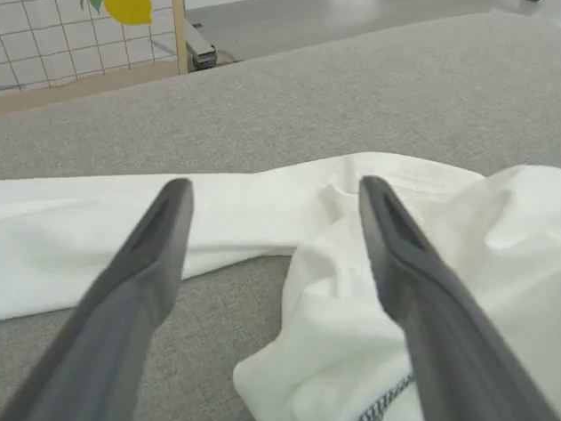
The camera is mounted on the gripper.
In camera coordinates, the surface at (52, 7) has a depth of 67.3 centimetres.
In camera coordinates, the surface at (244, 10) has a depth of 114.6 centimetres.
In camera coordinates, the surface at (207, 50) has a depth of 89.4 centimetres.
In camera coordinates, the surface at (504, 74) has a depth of 38.8 centimetres.
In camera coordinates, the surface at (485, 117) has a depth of 33.6 centimetres.
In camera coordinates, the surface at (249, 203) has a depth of 24.5 centimetres.
